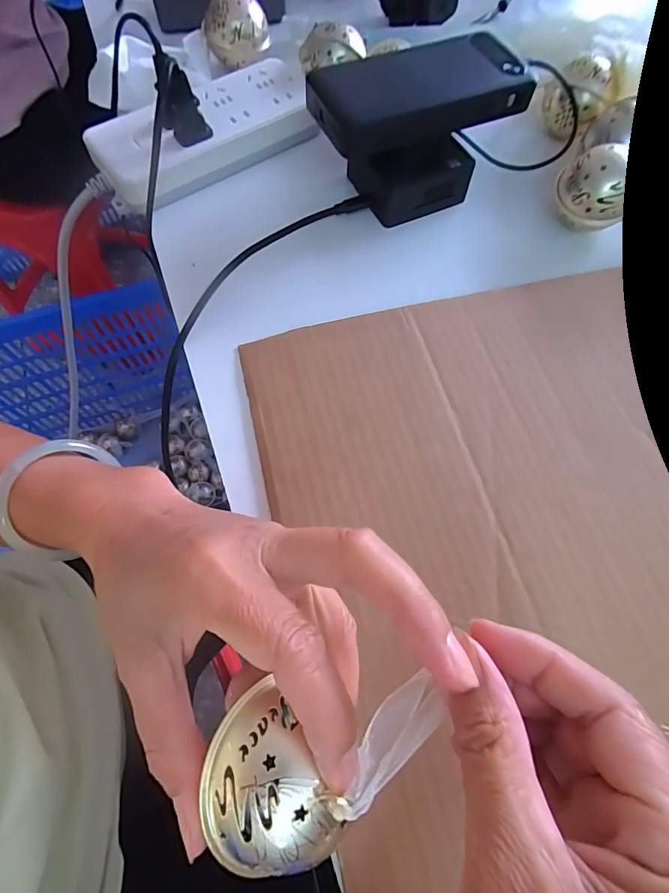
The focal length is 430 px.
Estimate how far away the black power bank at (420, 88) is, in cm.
30.8
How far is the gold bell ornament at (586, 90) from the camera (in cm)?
35.8
